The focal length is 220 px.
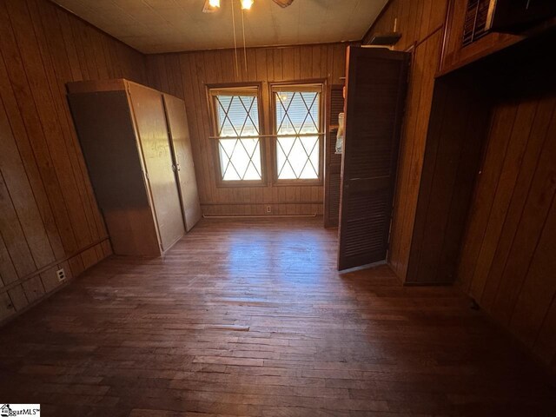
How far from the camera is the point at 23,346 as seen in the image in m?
1.45

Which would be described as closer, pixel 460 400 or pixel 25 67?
pixel 460 400

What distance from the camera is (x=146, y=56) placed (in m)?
3.23

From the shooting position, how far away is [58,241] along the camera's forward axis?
202 cm

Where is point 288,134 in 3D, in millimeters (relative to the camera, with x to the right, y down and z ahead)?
(171, -1169, 3400)

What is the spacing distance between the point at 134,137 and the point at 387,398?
2.85 meters

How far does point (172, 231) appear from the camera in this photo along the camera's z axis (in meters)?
2.83

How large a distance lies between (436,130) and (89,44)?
11.6 feet

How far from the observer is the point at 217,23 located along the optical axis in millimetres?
2453

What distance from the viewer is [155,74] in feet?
10.8

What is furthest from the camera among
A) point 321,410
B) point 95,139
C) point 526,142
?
point 95,139

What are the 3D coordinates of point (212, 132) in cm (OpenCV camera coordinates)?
(-104, -121, 344)

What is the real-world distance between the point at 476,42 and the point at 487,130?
70cm

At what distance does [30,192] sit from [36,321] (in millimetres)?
1035

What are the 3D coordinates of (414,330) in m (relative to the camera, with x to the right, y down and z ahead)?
(0.92, 0.82, 1.45)

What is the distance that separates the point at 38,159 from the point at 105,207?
2.38 ft

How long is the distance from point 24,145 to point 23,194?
1.32ft

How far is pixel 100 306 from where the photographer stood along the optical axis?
5.90ft

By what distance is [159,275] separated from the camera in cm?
219

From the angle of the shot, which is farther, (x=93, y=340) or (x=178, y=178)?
(x=178, y=178)

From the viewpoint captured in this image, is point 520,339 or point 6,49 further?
point 6,49

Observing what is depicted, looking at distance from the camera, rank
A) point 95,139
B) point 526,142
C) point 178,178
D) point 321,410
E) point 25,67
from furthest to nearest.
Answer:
1. point 178,178
2. point 95,139
3. point 25,67
4. point 526,142
5. point 321,410

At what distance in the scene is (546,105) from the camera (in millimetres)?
1163
